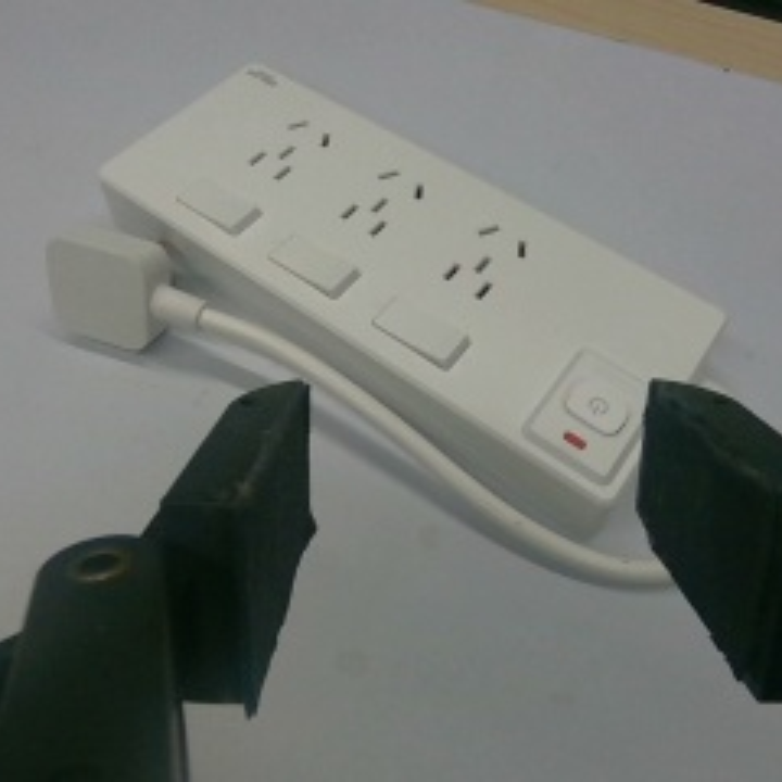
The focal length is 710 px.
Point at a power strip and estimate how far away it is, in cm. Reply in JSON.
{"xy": [503, 330], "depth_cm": 22.2}
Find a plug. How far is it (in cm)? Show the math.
Position in the image: (109, 268)
Endpoints: (93, 337), (119, 232)
Span in pixels = √((119 - 93)² + (337 - 232)²) = 108 px
Physical span ≈ 3.6 cm
Distance from the camera = focal length · physical span / span in pixels = 710 · 3.6 / 108 = 23.7 cm
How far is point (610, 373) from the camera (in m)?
0.214
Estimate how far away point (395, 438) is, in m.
0.213
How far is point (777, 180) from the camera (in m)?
0.298
